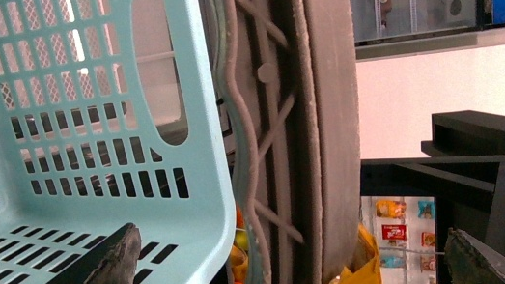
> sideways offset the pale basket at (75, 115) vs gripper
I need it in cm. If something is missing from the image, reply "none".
left by 15
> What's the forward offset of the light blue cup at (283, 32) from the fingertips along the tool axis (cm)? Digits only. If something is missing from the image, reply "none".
none
